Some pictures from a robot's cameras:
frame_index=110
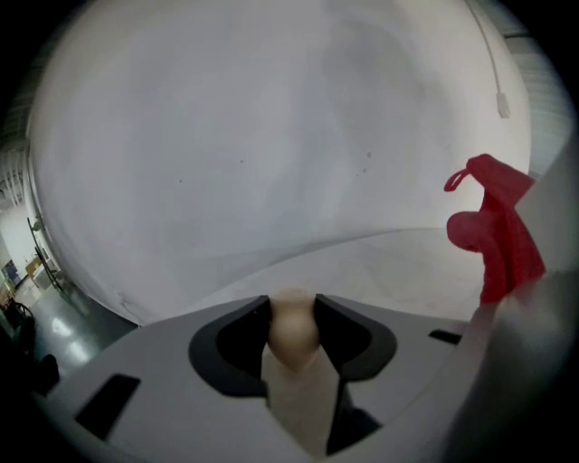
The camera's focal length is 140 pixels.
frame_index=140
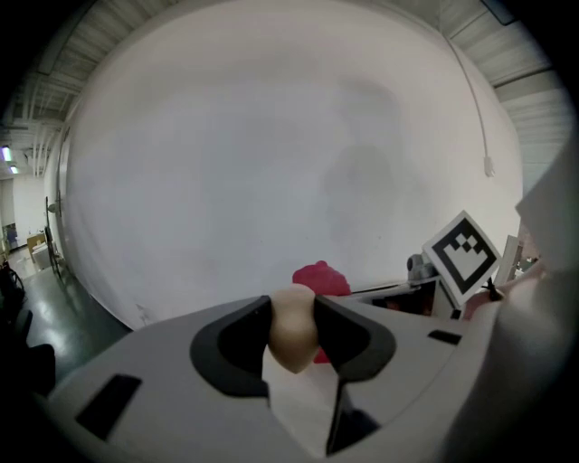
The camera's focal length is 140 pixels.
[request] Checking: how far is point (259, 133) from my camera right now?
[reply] ~281 mm.
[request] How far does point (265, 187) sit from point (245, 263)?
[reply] ~206 mm.
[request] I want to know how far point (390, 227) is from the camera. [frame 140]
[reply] ~337 mm.
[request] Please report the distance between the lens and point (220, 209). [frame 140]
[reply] ~323 mm.
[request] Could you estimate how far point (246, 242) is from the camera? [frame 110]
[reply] ~249 mm.
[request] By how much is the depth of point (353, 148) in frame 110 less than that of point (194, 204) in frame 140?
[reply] 125 mm.
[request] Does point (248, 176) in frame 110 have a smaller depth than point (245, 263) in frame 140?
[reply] Yes.
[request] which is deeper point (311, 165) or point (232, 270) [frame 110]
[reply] Point (232, 270).
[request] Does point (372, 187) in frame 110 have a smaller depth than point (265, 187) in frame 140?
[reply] Yes.
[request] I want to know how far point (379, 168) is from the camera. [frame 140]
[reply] ~301 mm.
